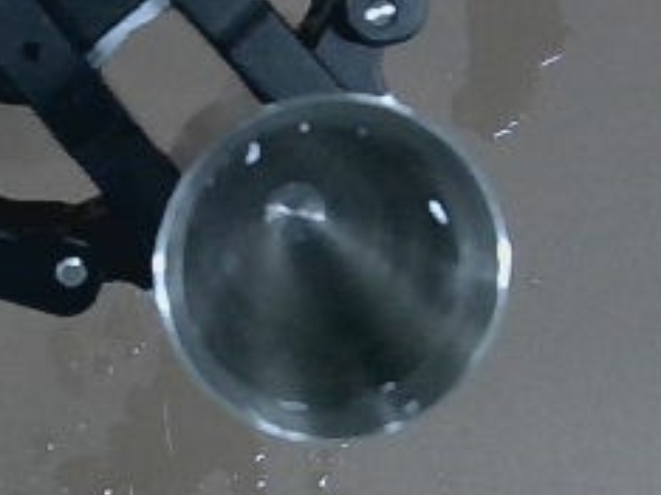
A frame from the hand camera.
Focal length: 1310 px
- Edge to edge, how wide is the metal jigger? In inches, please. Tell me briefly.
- 1.8 inches or so.
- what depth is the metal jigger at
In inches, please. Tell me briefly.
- 7.8 inches or so.
